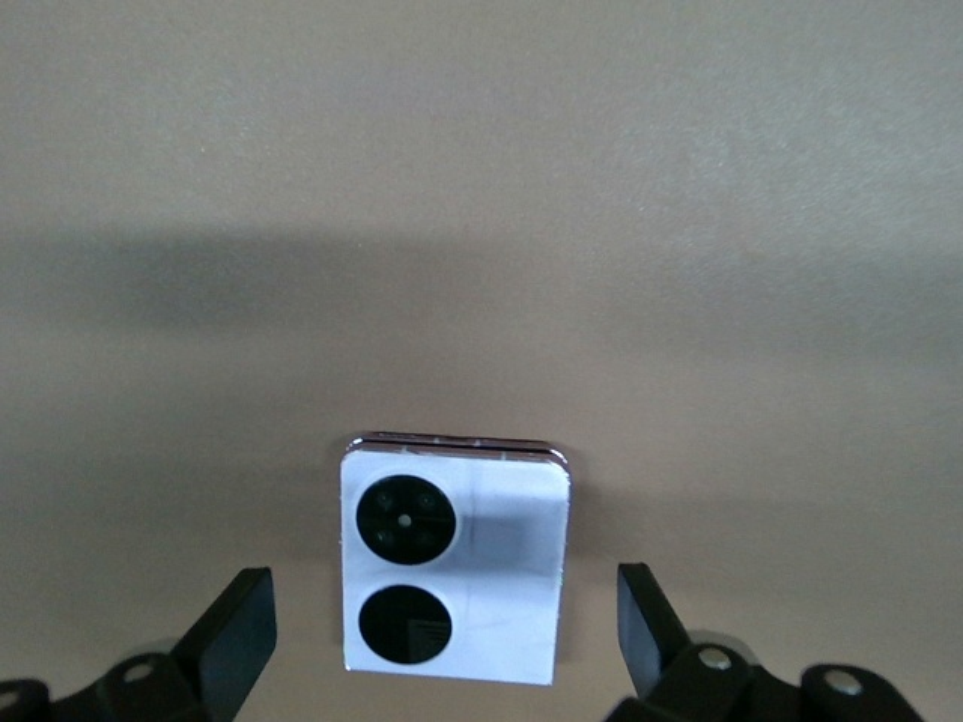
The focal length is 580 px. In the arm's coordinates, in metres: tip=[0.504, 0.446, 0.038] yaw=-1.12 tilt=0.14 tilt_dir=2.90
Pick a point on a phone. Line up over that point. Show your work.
Phone: pixel (453, 560)
Going straight down, the gripper lands at: (455, 538)
Gap right in the image ≈ -0.001 m
Gap up in the image ≈ -0.007 m
Image right, in the arm's axes = (cos(yaw), sin(yaw)) = (cos(-1.12), sin(-1.12)) = (0.436, -0.900)
Image up, in the arm's axes = (-sin(yaw), cos(yaw)) = (0.900, 0.436)
Move = gap right × image right + gap up × image up = -0.001 × (0.436, -0.900) + (-0.007) × (0.900, 0.436) = (-0.007, -0.002) m
New position = tip + move = (0.504, 0.446) + (-0.007, -0.002) = (0.497, 0.444) m
Length of the move = √((-0.007)² + (-0.002)²) = 0.007 m
Lined up before the move (within 0.02 m)? 0.007 < 0.02, so yes
